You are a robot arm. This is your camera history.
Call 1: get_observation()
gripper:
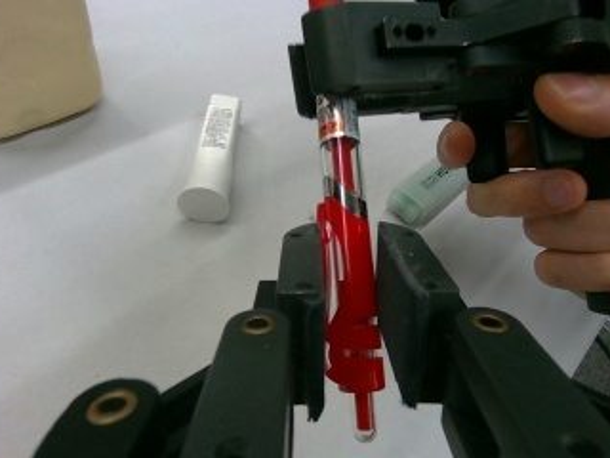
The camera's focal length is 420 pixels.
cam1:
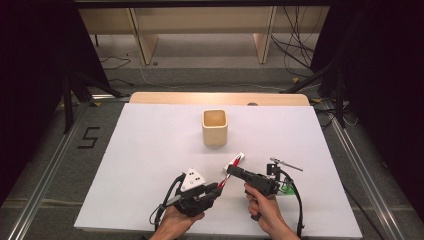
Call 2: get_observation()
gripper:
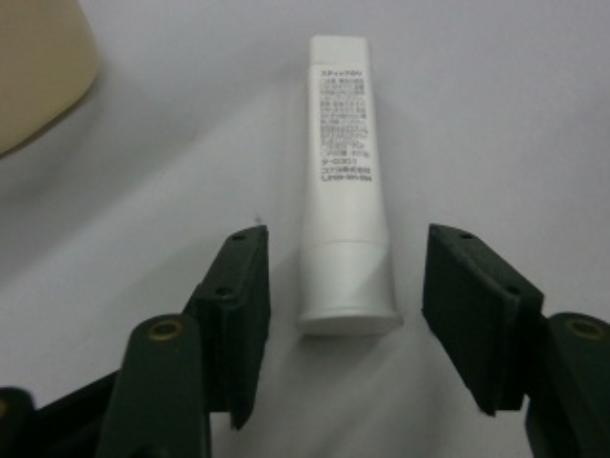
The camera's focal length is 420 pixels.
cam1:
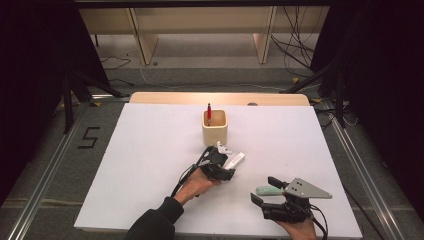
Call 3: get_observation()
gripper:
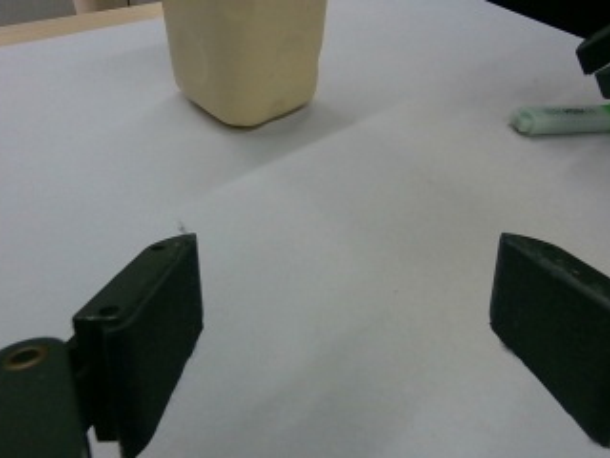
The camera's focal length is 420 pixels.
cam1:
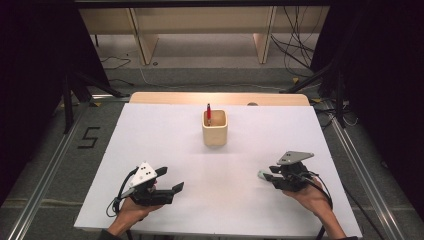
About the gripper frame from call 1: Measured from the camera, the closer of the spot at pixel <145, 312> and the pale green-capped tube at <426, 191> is the spot at pixel <145, 312>.
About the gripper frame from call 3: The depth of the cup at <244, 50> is 236 millimetres.
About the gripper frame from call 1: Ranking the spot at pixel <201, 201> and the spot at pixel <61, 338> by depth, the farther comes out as the spot at pixel <201, 201>.
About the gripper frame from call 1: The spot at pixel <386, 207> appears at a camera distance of 260 millimetres.
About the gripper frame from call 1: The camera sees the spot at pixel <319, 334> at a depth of 74 millimetres.
